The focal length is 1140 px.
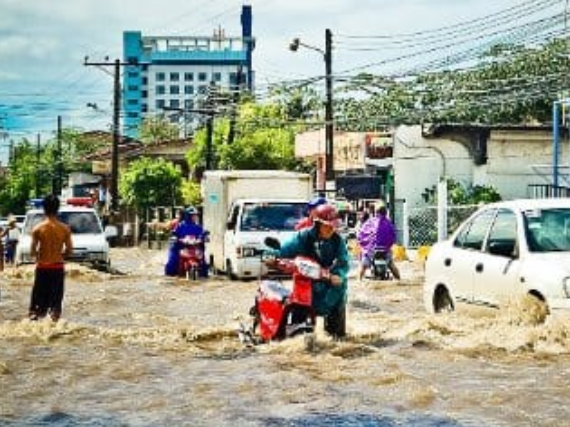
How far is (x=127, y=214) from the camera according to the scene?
229 ft

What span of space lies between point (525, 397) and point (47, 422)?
3.37m

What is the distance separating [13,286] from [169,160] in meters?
51.3

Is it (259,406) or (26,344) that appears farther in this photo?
(26,344)

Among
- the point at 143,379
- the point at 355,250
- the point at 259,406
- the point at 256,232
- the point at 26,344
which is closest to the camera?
the point at 259,406

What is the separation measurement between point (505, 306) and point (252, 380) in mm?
2845

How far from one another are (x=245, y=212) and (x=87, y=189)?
4918cm

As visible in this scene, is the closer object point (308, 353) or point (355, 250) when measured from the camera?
point (308, 353)

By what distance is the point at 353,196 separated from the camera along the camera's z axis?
44.4 meters

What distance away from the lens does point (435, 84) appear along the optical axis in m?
72.4

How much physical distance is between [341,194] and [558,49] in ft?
88.4

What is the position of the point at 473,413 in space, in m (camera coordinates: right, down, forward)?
(1.27, 1.35, 7.60)

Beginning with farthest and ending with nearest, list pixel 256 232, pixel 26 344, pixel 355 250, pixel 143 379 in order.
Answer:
pixel 355 250 → pixel 256 232 → pixel 26 344 → pixel 143 379

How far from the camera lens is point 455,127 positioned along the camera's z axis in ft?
133

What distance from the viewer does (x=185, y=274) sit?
2557cm

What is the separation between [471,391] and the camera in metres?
8.48

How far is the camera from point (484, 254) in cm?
1159

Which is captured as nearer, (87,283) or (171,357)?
(171,357)

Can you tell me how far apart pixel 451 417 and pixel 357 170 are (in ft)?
150

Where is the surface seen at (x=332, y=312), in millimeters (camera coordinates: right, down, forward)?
(453, 948, 10949)

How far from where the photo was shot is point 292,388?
8839 millimetres

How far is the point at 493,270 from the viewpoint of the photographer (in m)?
11.2

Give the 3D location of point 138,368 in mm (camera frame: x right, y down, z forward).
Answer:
(-1347, 1427, 10633)
